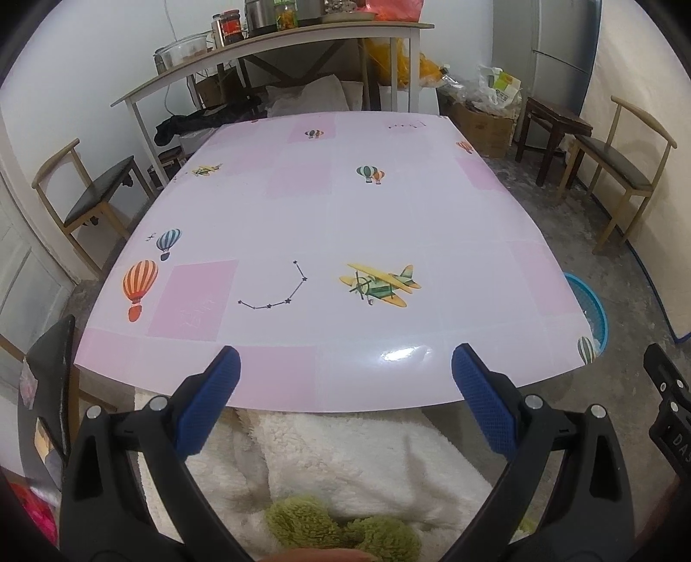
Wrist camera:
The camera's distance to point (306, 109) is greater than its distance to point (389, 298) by 89.2cm.
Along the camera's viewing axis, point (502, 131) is 116.4cm out.
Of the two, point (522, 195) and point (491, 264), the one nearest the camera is point (491, 264).
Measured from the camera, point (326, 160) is 39.9cm away.
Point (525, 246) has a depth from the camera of 25.5cm.
